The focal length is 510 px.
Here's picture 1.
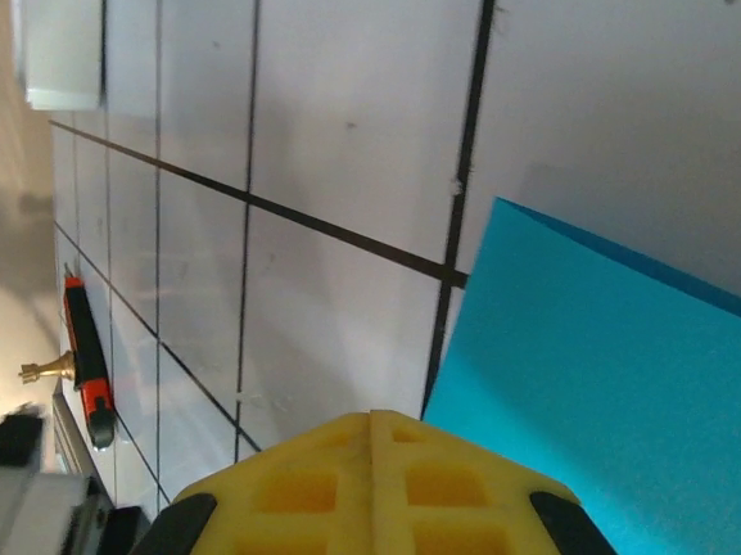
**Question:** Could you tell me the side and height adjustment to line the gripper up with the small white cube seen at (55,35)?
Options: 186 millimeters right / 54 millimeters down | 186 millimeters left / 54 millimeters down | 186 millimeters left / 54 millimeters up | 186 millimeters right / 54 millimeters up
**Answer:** 186 millimeters left / 54 millimeters up

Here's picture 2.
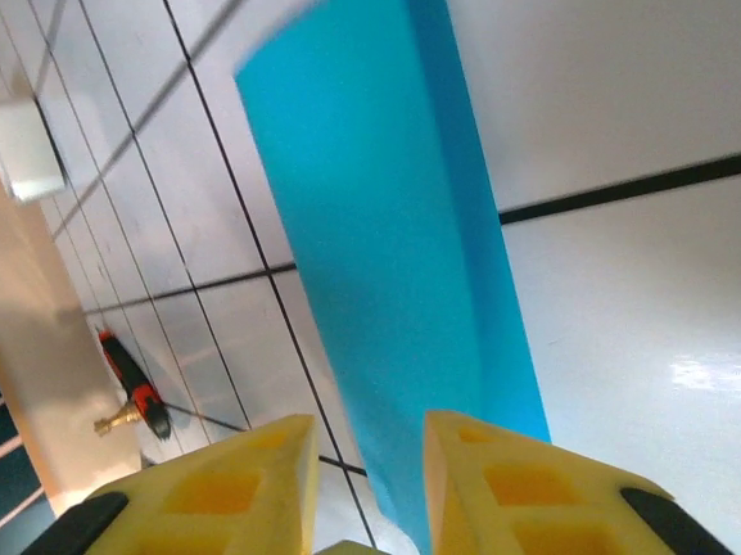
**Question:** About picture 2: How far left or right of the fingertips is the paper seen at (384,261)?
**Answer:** 6 millimeters right.

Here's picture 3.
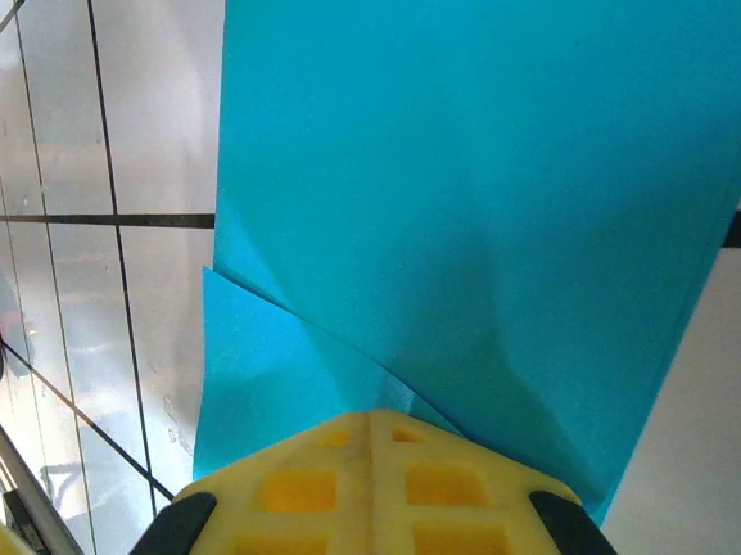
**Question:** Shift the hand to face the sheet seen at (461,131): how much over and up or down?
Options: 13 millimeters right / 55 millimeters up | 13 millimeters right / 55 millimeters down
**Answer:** 13 millimeters right / 55 millimeters up

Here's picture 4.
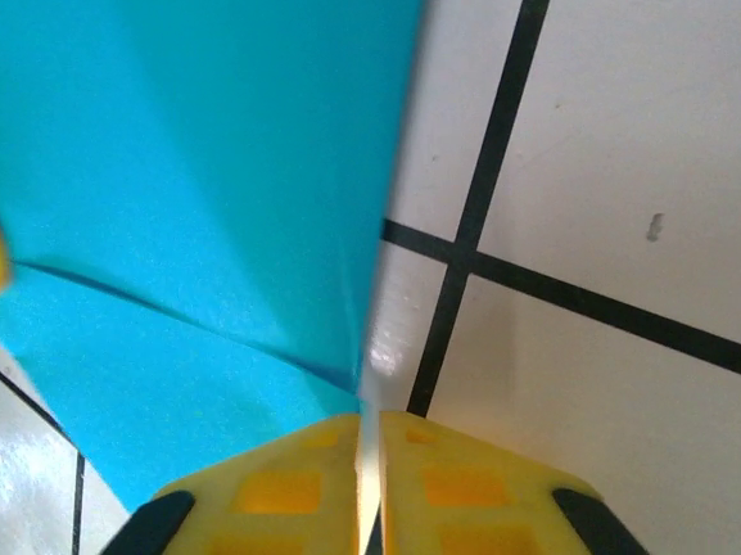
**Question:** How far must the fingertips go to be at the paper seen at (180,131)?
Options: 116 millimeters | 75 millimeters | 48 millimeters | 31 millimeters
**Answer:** 75 millimeters

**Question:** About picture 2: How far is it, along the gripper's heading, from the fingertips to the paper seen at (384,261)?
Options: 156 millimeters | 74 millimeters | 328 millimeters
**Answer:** 74 millimeters

